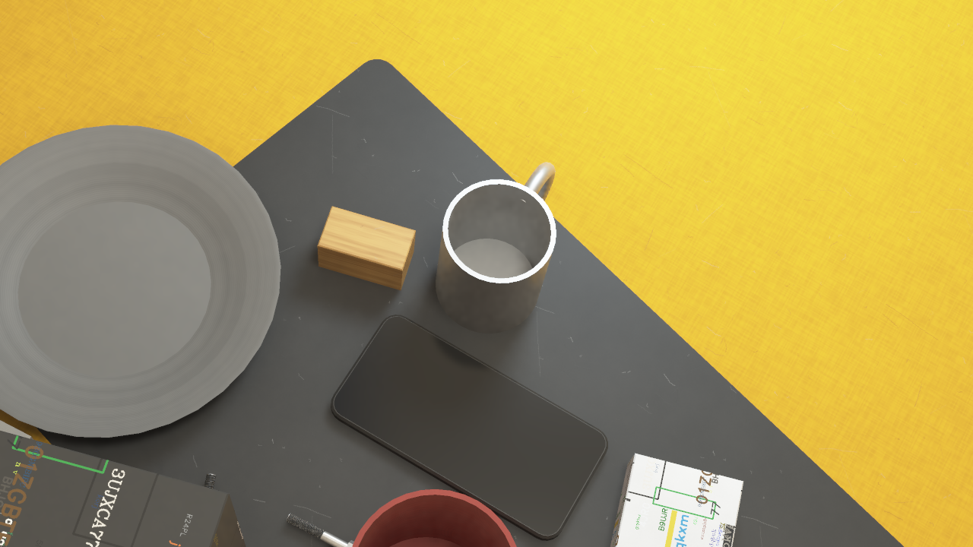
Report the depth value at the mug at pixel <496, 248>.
94.5 centimeters.
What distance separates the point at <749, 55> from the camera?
102.2 centimeters.
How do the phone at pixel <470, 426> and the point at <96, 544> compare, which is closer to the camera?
The point at <96, 544>.
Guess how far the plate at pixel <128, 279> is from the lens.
91.6 centimeters.
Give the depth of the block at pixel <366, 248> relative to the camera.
90.5 centimeters.
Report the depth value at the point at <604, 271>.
94.9 centimeters.
